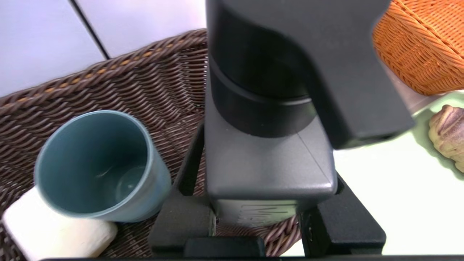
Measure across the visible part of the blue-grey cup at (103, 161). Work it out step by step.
Actual size: about 7.1 cm
Opposite edges: (98, 218), (109, 110)
Size in pixels = sqrt((109 - 98)^2 + (218 - 110)^2) = 109 px
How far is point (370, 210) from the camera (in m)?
0.262
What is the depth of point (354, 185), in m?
0.274
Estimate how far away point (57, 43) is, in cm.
17.5
